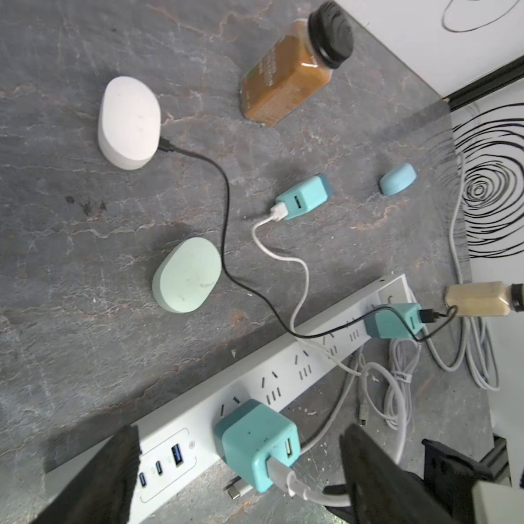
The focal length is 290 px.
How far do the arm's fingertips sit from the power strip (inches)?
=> about 6.4 in
